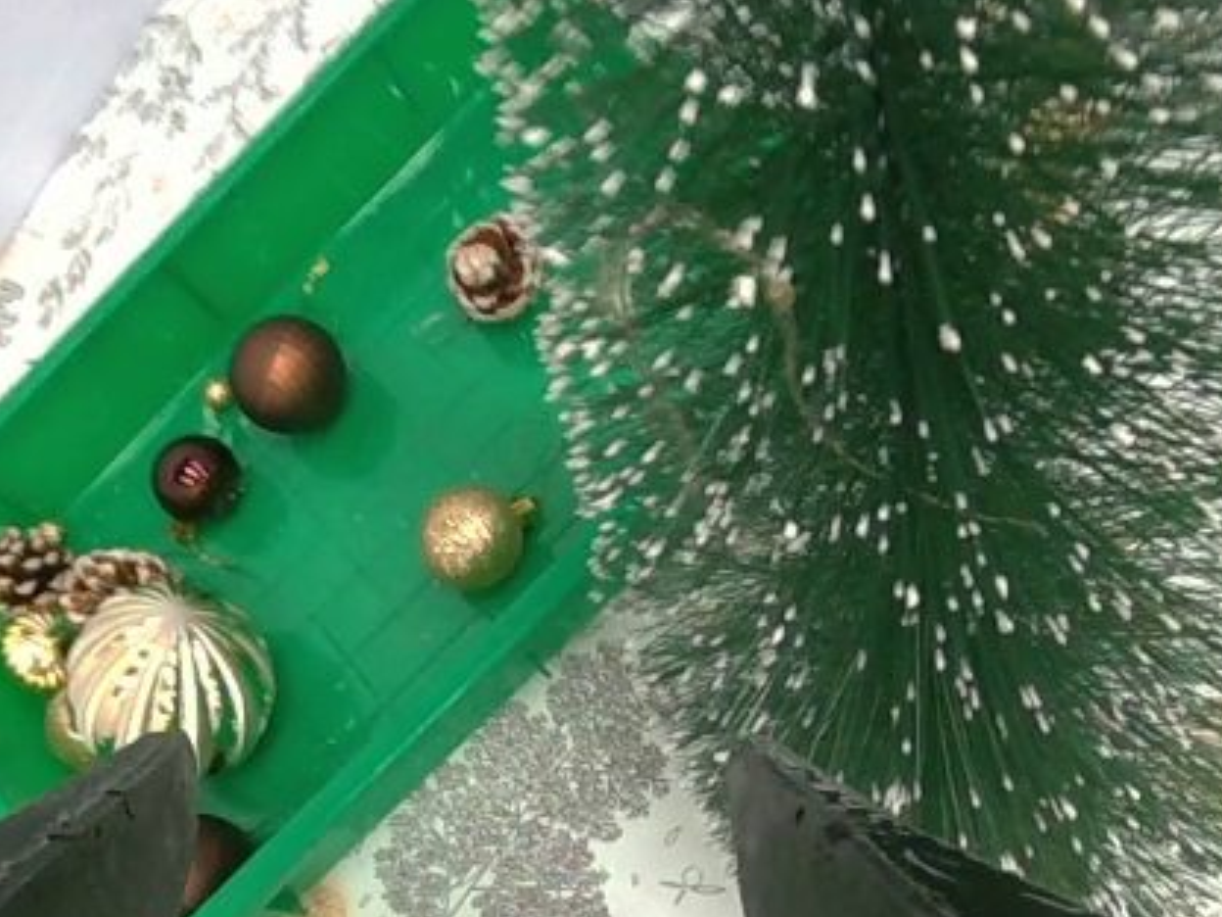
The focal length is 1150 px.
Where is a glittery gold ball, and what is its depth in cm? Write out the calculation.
Location: (477, 527)
Endpoints: (460, 589), (484, 489)
Span in the image = √((484 − 460)² + (589 − 489)²) = 103 px
Physical span ≈ 3.7 cm
Depth = focal length × physical span ÷ span in the image = 1150 × 3.7 ÷ 103 = 41.3 cm
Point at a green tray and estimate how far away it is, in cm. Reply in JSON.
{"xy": [380, 163], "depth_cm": 49.8}
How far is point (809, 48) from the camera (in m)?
0.115
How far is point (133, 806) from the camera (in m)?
0.122
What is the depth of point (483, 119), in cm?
50.0
